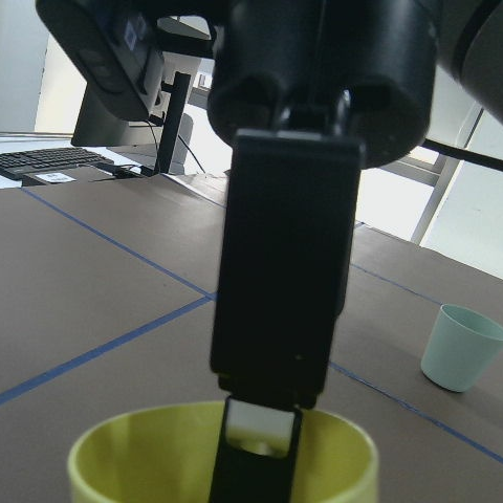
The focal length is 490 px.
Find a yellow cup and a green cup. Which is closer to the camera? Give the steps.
Yellow cup: pixel (151, 455), depth ≈ 14.8 cm
Green cup: pixel (465, 340), depth ≈ 55.1 cm
Depths: 14.8 < 55.1
Closer: yellow cup
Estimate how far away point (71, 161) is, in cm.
135.8
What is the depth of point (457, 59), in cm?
24.6
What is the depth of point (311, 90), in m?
0.139
